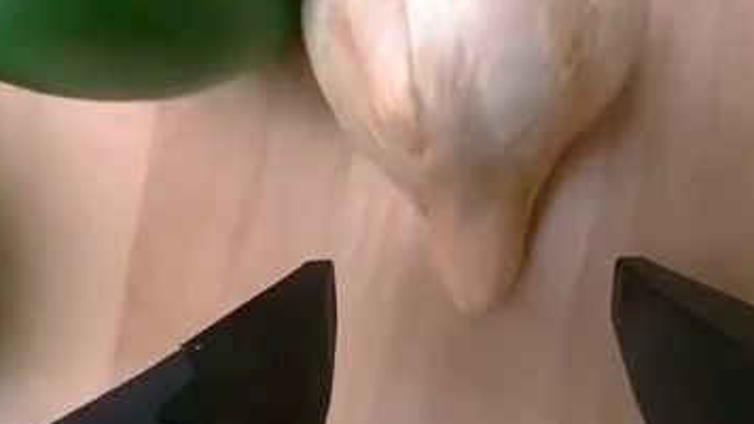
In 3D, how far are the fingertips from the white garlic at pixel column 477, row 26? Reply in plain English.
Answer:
About 43mm straight-line.
